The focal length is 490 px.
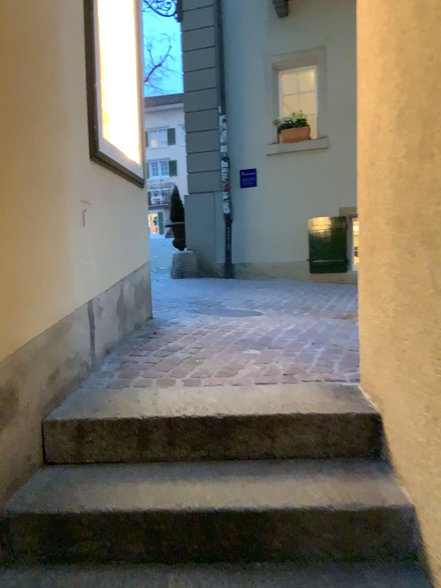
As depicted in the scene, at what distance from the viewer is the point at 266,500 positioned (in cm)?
150

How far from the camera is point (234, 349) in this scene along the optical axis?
2723mm

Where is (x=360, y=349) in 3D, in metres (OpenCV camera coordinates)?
(0.57, 0.25, 1.97)

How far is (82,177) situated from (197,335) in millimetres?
1221

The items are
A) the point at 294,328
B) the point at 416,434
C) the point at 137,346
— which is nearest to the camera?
the point at 416,434

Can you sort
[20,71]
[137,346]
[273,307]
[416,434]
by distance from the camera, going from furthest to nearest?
[273,307] → [137,346] → [20,71] → [416,434]

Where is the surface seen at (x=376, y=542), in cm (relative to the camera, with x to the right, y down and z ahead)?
(47, 76, 146)

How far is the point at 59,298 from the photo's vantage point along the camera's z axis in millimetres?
2053

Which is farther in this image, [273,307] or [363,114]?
[273,307]

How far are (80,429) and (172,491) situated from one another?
0.48 meters

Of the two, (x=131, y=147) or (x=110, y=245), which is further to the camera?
(x=131, y=147)

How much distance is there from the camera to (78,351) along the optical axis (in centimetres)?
224

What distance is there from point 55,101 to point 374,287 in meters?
1.48

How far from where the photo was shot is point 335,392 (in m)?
1.97

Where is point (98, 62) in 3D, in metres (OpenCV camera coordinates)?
(-0.65, -1.21, 2.61)

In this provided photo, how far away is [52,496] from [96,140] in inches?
68.7

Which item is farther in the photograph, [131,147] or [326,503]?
[131,147]

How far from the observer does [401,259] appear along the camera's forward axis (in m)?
1.45

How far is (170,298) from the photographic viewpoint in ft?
15.3

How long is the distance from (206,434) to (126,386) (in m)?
0.52

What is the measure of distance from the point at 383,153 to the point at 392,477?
41.3 inches

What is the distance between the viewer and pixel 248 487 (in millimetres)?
1576

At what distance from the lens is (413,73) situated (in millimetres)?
1304
